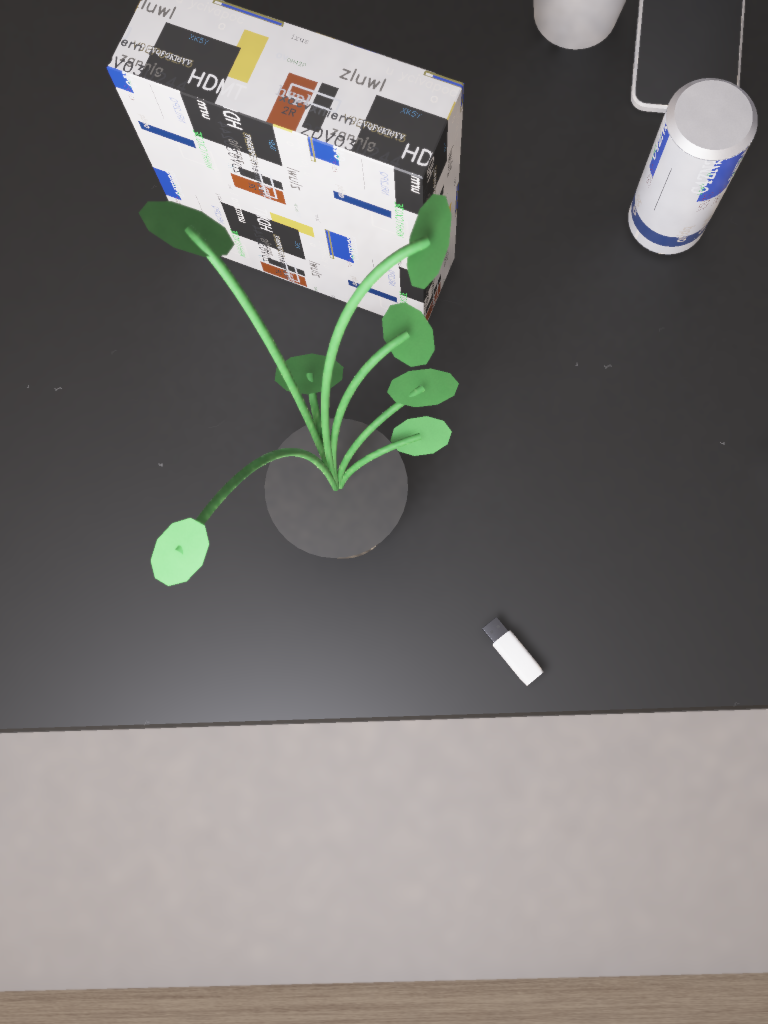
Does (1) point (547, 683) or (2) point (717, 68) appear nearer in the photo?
(1) point (547, 683)

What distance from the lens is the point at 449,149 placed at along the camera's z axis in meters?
0.607

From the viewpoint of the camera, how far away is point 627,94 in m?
0.803

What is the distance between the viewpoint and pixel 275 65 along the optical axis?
1.909 ft

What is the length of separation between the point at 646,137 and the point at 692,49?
0.238 ft

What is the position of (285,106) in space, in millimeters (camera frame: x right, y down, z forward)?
(-51, -209, 577)

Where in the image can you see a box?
(293,142)

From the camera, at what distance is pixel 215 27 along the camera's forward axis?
0.588 metres

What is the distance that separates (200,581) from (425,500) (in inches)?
6.23

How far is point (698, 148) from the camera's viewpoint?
2.123 ft

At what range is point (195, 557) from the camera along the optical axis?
443 millimetres

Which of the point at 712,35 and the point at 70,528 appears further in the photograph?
the point at 712,35

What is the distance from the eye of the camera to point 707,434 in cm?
74.8

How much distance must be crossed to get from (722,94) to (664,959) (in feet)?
3.930

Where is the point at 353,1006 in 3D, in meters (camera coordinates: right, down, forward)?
(-0.037, 0.599, 1.358)

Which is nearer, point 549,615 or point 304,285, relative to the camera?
point 549,615

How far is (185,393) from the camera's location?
76.8cm

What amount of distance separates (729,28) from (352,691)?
0.539 meters
